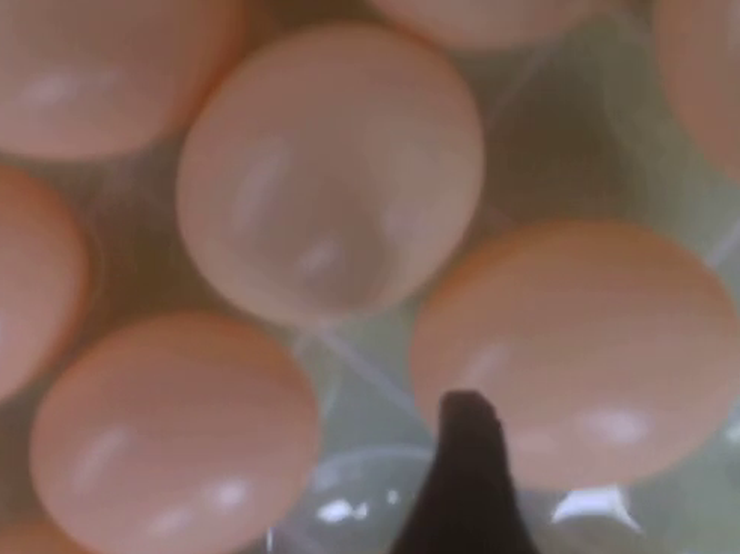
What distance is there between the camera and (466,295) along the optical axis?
0.496 feet

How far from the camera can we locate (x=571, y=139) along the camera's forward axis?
16.9 cm

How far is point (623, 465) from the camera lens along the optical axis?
14.8cm

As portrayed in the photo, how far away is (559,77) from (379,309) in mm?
54

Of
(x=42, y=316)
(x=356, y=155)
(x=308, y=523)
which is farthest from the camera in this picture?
(x=308, y=523)

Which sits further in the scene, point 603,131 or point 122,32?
point 603,131

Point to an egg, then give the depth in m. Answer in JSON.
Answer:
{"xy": [576, 351], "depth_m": 0.143}

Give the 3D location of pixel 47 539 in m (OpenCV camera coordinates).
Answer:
(-0.062, 0.051, 0.176)

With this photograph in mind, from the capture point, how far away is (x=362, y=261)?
5.79 inches

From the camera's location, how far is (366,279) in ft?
0.490

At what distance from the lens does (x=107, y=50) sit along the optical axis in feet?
0.471

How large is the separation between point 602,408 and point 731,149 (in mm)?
45

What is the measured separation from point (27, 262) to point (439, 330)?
73mm

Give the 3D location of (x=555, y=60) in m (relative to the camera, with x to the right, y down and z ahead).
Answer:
(0.033, -0.039, 0.166)

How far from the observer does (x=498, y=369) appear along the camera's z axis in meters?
0.147

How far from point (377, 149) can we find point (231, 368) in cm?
4.6

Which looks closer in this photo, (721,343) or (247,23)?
(721,343)

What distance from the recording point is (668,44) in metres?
0.140
